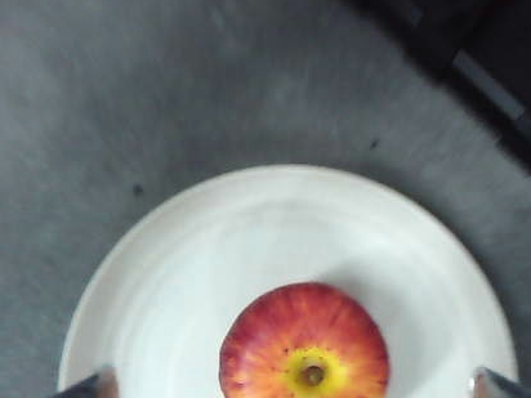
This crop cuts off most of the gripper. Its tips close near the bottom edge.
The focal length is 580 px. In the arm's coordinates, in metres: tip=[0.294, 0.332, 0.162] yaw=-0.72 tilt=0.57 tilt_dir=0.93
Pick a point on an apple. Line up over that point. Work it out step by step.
Apple: pixel (303, 369)
Where the gripper would land: (305, 385)
Offset right in the image ≈ -0.001 m
Offset up in the image ≈ 0.006 m
Image right, in the arm's axes = (cos(yaw), sin(yaw)) = (cos(-0.72), sin(-0.72)) = (0.752, -0.659)
Image up, in the arm's axes = (-sin(yaw), cos(yaw)) = (0.659, 0.752)
Move = offset right × image right + offset up × image up = -0.001 × (0.752, -0.659) + 0.006 × (0.659, 0.752) = (0.003, 0.005) m
Target = tip + move = (0.294, 0.332) + (0.003, 0.005) = (0.297, 0.337) m
Distance to move = √(0.003² + 0.005²) = 0.006 m
Lined up already (within 0.02 m)? 0.006 < 0.02, so yes
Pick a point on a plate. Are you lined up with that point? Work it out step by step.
Plate: pixel (173, 294)
Where the gripper would land: (305, 385)
Offset right in the image ≈ -0.065 m
Offset up in the image ≈ 0.042 m
Image right, in the arm's axes = (cos(yaw), sin(yaw)) = (cos(-0.72), sin(-0.72)) = (0.752, -0.659)
Image up, in the arm's axes = (-sin(yaw), cos(yaw)) = (0.659, 0.752)
Move = offset right × image right + offset up × image up = -0.065 × (0.752, -0.659) + 0.042 × (0.659, 0.752) = (-0.021, 0.074) m
Target = tip + move = (0.294, 0.332) + (-0.021, 0.074) = (0.273, 0.406) m
Distance to move = √((-0.021)² + 0.074²) = 0.077 m
Lined up (within 0.02 m)? 0.077 ≥ 0.02, so no
